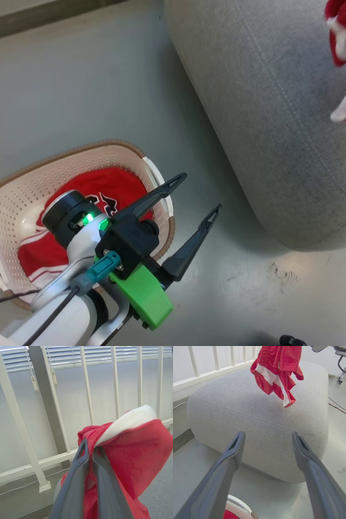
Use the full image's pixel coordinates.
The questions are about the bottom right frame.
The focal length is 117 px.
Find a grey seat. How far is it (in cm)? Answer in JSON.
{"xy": [254, 413], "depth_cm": 37.0}
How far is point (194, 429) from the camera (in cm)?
47.8
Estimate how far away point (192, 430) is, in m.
0.495
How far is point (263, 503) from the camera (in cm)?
46.8
